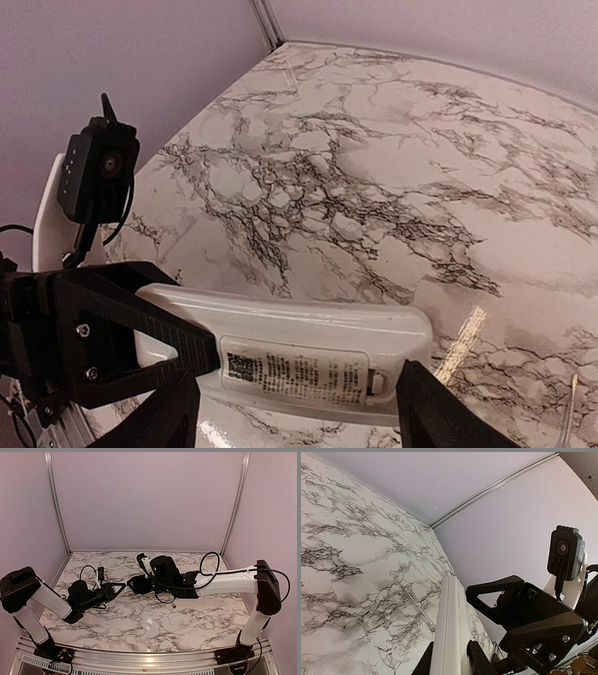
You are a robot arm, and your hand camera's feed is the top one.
I need the approach-axis distance from the fingertips to the remote control at (299, 355). 1.3 cm
